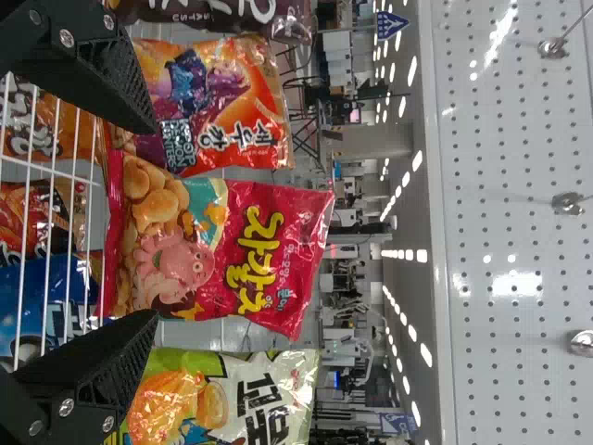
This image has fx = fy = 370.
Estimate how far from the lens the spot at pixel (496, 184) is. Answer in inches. 15.6 in
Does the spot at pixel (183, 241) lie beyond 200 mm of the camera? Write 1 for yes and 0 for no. 1
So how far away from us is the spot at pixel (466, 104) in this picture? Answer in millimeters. 409 mm
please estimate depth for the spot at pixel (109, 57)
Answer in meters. 0.122 m
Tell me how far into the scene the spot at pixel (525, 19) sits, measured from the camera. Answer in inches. 16.0 in
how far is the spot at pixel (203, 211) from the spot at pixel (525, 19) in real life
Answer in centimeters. 41.7 cm
